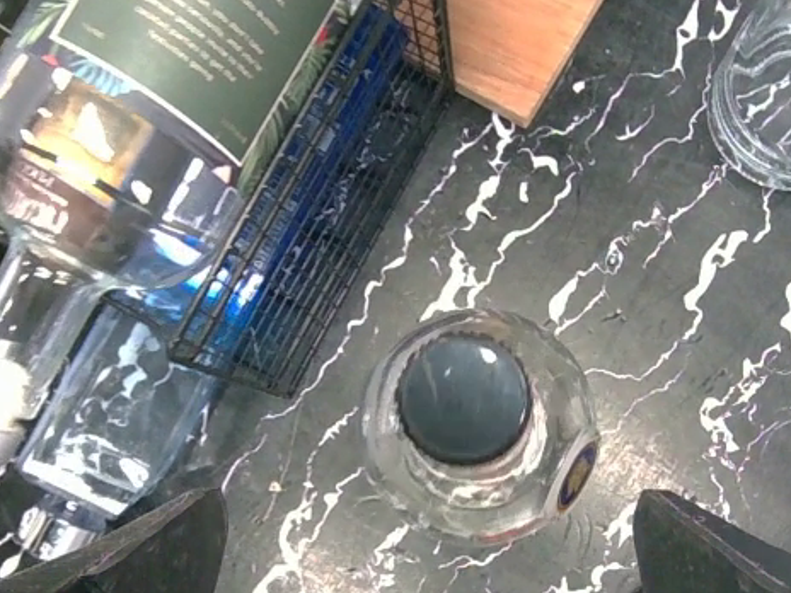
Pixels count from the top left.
Q: Turned upside down by a half turn, would the image show the wine bottle at 147,84 in its right half?
A: Yes
Q: A gripper heading camera-right to come level with the wine bottle at 147,84 halts here. Which error is this, stopped short or overshot?
A: Overshot
